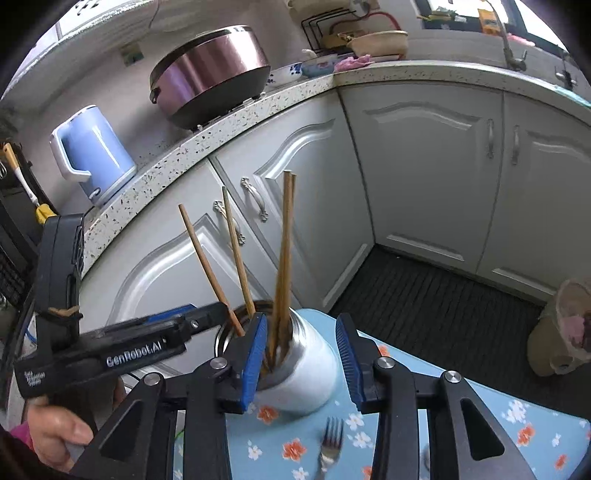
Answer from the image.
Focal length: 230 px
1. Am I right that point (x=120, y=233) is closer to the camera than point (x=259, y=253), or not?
Yes
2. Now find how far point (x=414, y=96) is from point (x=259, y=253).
About 54.9 centimeters
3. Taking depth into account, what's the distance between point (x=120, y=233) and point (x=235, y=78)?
About 37.2 centimeters
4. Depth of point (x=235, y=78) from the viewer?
About 34.5 centimeters
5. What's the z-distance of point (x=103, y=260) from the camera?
About 25.6 centimeters
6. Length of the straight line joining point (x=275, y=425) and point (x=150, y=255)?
About 31.8 centimeters
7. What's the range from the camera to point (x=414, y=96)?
About 39.7 centimeters
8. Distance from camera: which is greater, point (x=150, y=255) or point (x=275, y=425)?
Point (x=150, y=255)
